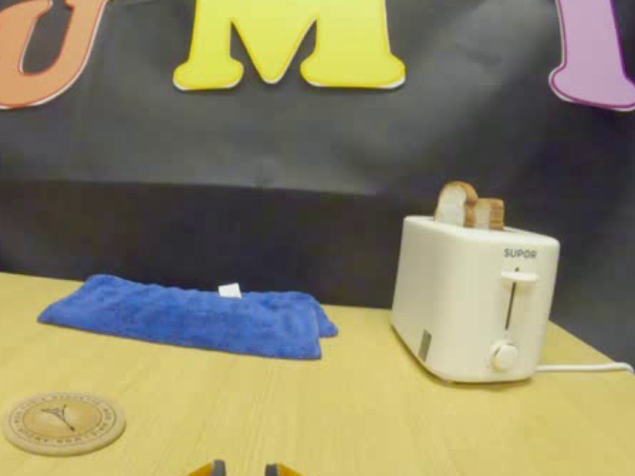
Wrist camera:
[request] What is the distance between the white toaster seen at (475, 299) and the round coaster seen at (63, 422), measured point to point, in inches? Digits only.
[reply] 13.9
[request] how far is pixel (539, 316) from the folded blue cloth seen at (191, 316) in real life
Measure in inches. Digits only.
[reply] 14.8
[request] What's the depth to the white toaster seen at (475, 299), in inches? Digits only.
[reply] 15.2
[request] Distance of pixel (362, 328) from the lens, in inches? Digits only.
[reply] 22.0
